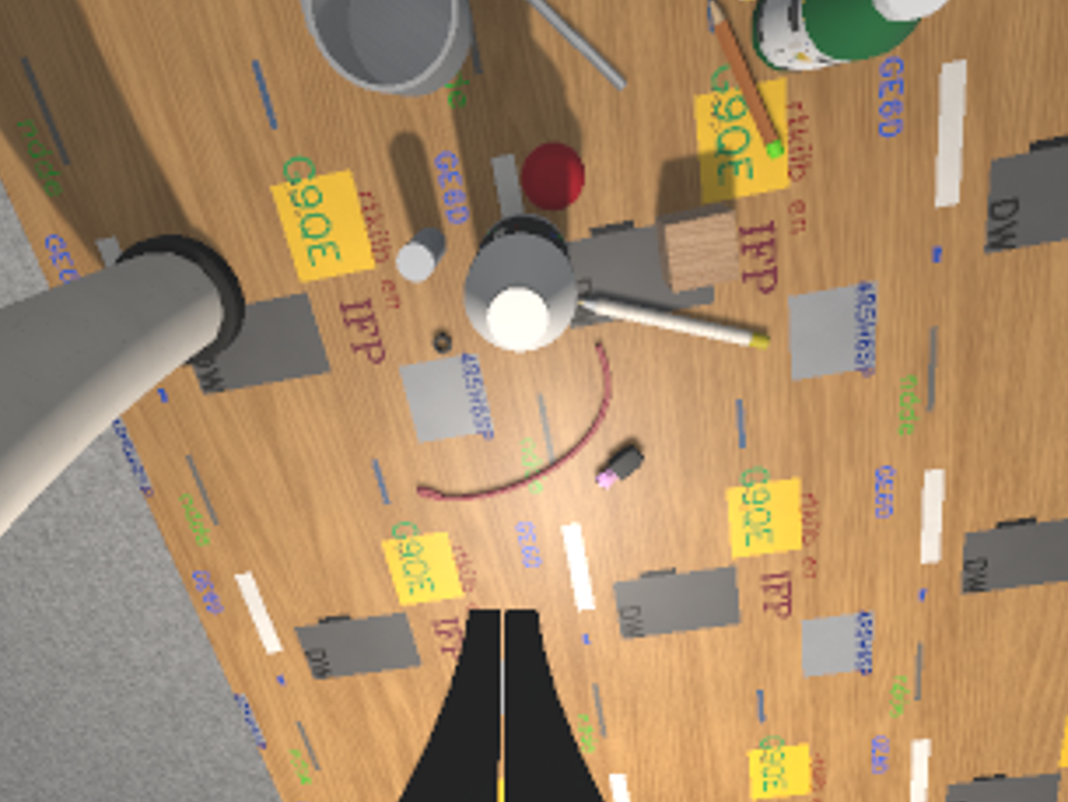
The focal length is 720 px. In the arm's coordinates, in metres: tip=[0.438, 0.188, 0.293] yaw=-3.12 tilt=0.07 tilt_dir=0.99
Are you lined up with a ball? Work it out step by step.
Ball: pixel (551, 176)
Going straight down, the gripper lands at: (524, 308)
Offset right in the picture ≈ 0.013 m
Offset up in the picture ≈ 0.053 m
Picture right, in the arm's axes = (cos(yaw), sin(yaw)) = (cos(-3.12), sin(-3.12)) = (-1.000, -0.022)
Picture up, in the arm's axes = (-sin(yaw), cos(yaw)) = (0.022, -1.000)
Move = offset right * picture right + offset up * picture up = 0.013 * (-1.000, -0.022) + 0.053 * (0.022, -1.000) = (-0.012, -0.053) m
Goal = tip + move = (0.438, 0.188) + (-0.012, -0.053) = (0.426, 0.135) m
Distance to move = sqrt((-0.012)^2 + (-0.053)^2) = 0.054 m
Lined up (within 0.02 m)? 0.054 >= 0.02, so no
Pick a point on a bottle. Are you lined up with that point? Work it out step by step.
Bottle: pixel (519, 267)
Going straight down, the gripper lands at: (524, 308)
Offset right in the picture ≈ -0.004 m
Offset up in the picture ≈ 0.015 m
Picture right, in the arm's axes = (cos(yaw), sin(yaw)) = (cos(-3.12), sin(-3.12)) = (-1.000, -0.022)
Picture up, in the arm's axes = (-sin(yaw), cos(yaw)) = (0.022, -1.000)
Move = offset right * picture right + offset up * picture up = -0.004 * (-1.000, -0.022) + 0.015 * (0.022, -1.000) = (0.004, -0.015) m
Goal = tip + move = (0.438, 0.188) + (0.004, -0.015) = (0.442, 0.173) m
Distance to move = sqrt(0.004^2 + (-0.015)^2) = 0.016 m
Lined up (within 0.02 m)? 0.016 < 0.02, so yes
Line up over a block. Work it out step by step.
Block: pixel (698, 246)
Going straight down, the gripper lands at: (524, 308)
Offset right in the picture ≈ 0.107 m
Offset up in the picture ≈ 0.013 m
Picture right, in the arm's axes = (cos(yaw), sin(yaw)) = (cos(-3.12), sin(-3.12)) = (-1.000, -0.022)
Picture up, in the arm's axes = (-sin(yaw), cos(yaw)) = (0.022, -1.000)
Move = offset right * picture right + offset up * picture up = 0.107 * (-1.000, -0.022) + 0.013 * (0.022, -1.000) = (-0.107, -0.015) m
Goal = tip + move = (0.438, 0.188) + (-0.107, -0.015) = (0.331, 0.173) m
Distance to move = sqrt((-0.107)^2 + (-0.015)^2) = 0.108 m
Lined up to begin with (within 0.02 m)? 0.108 >= 0.02, so no
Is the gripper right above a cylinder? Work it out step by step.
Cylinder: pixel (421, 253)
Going straight down, the gripper lands at: (524, 308)
Offset right in the picture ≈ -0.064 m
Offset up in the picture ≈ 0.010 m
Picture right, in the arm's axes = (cos(yaw), sin(yaw)) = (cos(-3.12), sin(-3.12)) = (-1.000, -0.022)
Picture up, in the arm's axes = (-sin(yaw), cos(yaw)) = (0.022, -1.000)
Move = offset right * picture right + offset up * picture up = -0.064 * (-1.000, -0.022) + 0.010 * (0.022, -1.000) = (0.064, -0.009) m
Goal = tip + move = (0.438, 0.188) + (0.064, -0.009) = (0.502, 0.179) m
Distance to move = sqrt(0.064^2 + (-0.009)^2) = 0.065 m
Lined up (within 0.02 m)? 0.065 >= 0.02, so no
